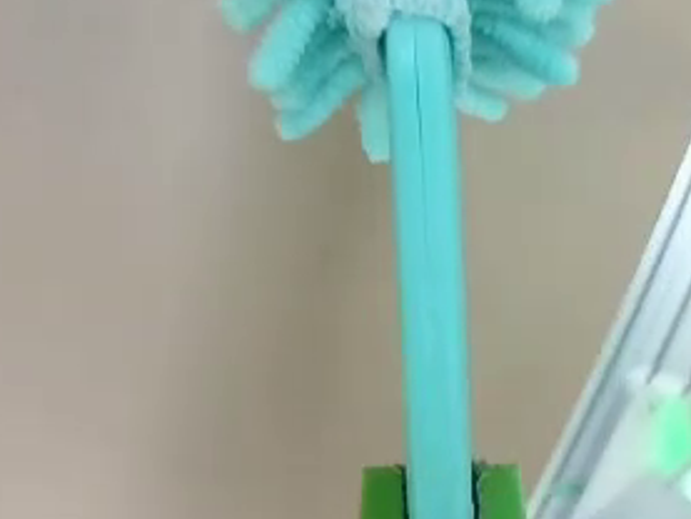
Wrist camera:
From the camera's point of view, is pixel column 198, row 293 or the duster handle at pixel column 432, row 295 farther away?
pixel column 198, row 293
What distance is pixel column 178, row 273 from the camera at? A rough figure will do.
15 inches
For this image, determine the depth of pixel column 273, row 235. A rough figure will do.
15 inches
What's the depth of pixel column 540, row 285 in this frame? A rough figure will do.
15 inches
Where along the depth axis is pixel column 78, row 56, counting from the camera? A rough figure will do.
14 inches
how far apart pixel column 78, row 56 and the duster handle at pixel column 432, row 295
A rough figure will do.
11 inches
If you stretched a string from pixel column 223, row 220 straight to pixel column 16, row 472, how long would it be? A rough figure will do.
6 inches
